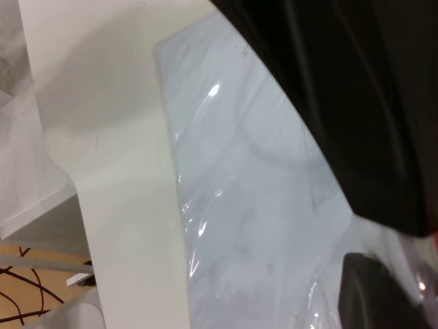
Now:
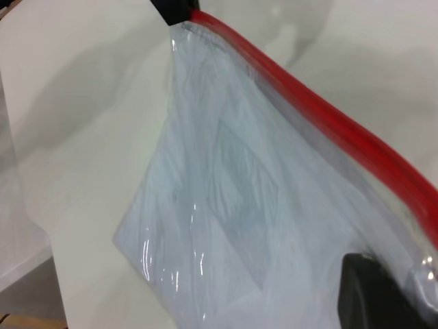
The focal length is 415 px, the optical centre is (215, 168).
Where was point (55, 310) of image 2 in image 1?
[80, 246]
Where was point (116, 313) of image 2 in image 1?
[160, 286]
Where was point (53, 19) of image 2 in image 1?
out of view
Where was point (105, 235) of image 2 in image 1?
[145, 189]
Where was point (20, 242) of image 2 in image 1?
[44, 176]
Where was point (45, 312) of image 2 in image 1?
[69, 247]
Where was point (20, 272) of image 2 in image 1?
[44, 208]
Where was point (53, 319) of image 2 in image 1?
[77, 254]
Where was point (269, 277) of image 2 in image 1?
hidden
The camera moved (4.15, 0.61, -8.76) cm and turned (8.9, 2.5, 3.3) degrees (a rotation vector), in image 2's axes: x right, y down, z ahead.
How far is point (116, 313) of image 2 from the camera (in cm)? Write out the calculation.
Same point in image 1: (160, 286)
Lens distortion: small
Corrected for the turn = (160, 286) rotated by (-8.9, -2.5, -3.3) degrees = (147, 364)
Shift in y = 364 − 313 = 51 px
Pixels from centre = 364 − 168 = 196 px
Depth = (focal length × move down − pixels from centre × move ahead) ÷ shift = (415 × 0.61 − 196 × (-8.76)) ÷ 51 = (253.15 − (-1716.96)) ÷ 51 = 1970.11 ÷ 51 = 38.6 cm
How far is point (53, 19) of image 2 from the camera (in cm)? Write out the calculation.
Same point in image 1: out of view, so can't triangulate
Depth by eye ≈ 61.7 cm
